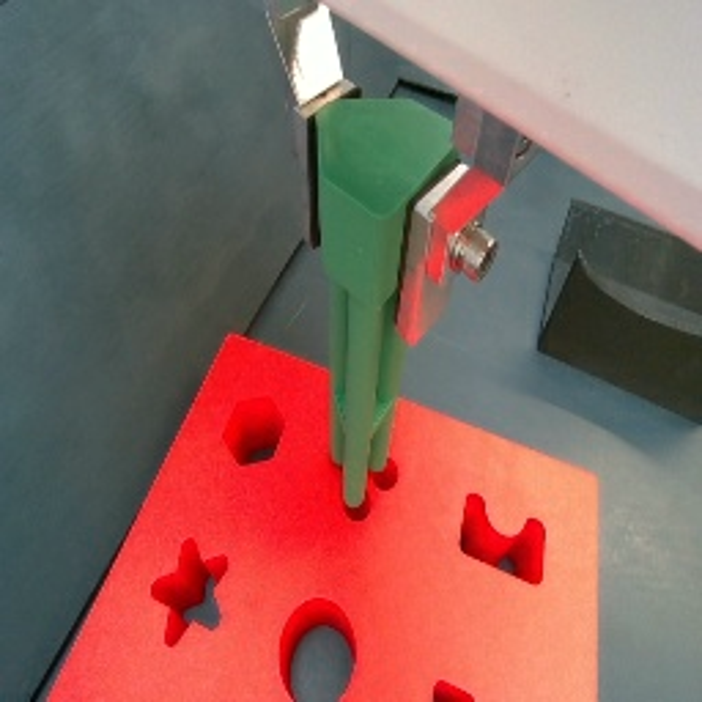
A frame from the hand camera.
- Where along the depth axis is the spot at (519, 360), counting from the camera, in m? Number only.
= 0.330
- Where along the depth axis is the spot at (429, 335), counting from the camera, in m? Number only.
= 0.341
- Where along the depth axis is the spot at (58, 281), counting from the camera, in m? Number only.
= 0.252
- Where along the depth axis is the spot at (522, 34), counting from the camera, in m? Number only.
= 0.067
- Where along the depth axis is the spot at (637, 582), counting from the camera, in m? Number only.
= 0.256
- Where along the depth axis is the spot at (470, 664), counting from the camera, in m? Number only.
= 0.194
